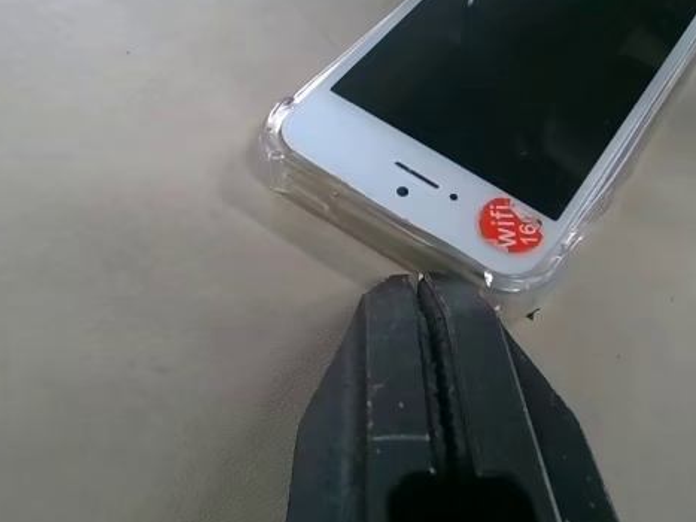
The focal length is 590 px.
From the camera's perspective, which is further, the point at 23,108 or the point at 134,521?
the point at 23,108

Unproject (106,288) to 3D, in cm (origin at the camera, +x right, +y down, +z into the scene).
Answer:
(-4.2, 0.5, 10.2)

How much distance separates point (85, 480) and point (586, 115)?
10.9cm

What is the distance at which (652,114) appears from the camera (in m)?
0.116

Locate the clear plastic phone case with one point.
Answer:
[279,164]

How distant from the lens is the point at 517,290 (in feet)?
0.319

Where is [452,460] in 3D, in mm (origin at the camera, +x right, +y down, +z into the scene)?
(10, 20, 58)

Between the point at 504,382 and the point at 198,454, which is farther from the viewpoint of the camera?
the point at 198,454

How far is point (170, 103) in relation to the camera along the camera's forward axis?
4.97 inches

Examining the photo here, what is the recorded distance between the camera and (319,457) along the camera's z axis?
61 mm

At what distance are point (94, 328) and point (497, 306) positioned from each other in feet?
0.223

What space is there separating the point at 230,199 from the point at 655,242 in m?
0.084

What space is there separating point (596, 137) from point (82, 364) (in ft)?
0.331

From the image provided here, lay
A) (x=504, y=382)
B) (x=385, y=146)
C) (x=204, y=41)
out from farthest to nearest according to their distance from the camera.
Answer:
(x=204, y=41), (x=385, y=146), (x=504, y=382)

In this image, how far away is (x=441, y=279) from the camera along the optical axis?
101mm

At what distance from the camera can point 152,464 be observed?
8.7 centimetres

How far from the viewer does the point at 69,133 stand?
0.396 feet

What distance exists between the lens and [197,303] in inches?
4.02
